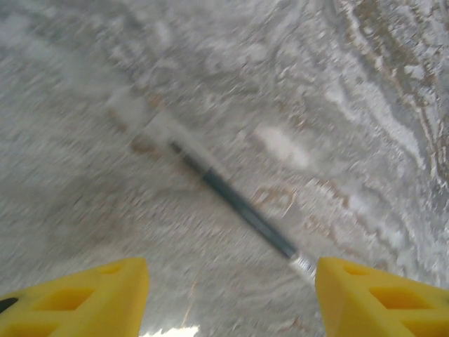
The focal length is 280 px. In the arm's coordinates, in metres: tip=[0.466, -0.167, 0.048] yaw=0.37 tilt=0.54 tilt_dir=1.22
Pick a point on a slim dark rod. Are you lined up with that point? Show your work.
Slim dark rod: pixel (231, 203)
Spot straight below the gripper: (206, 246)
Gap right in the image ~ 0.011 m
Gap up in the image ~ 0.019 m
Image right, in the arm's axes = (cos(yaw), sin(yaw)) = (cos(0.37), sin(0.37)) = (0.932, 0.362)
Image up, in the arm's axes = (-sin(yaw), cos(yaw)) = (-0.362, 0.932)
Move = gap right * image right + gap up * image up = 0.011 * (0.932, 0.362) + 0.019 * (-0.362, 0.932) = (0.003, 0.022) m
Target = tip + move = (0.466, -0.167) + (0.003, 0.022) = (0.469, -0.145) m
Length of the move = sqrt(0.003**2 + 0.022**2) = 0.022 m
Lined up (within 0.02 m)? 0.022 >= 0.02, so no
